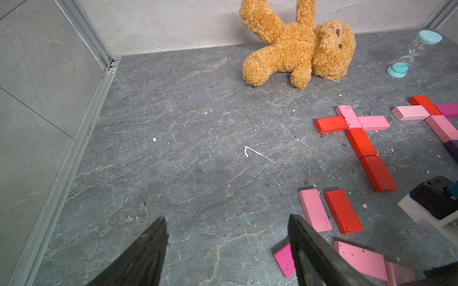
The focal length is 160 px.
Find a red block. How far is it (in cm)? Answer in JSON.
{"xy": [349, 224], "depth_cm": 24.8}
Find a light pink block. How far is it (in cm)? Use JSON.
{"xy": [309, 196], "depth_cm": 27.1}
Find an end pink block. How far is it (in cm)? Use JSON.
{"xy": [283, 257], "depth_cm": 22.9}
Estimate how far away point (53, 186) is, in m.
0.351
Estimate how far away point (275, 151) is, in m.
0.330
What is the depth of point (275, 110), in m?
0.386
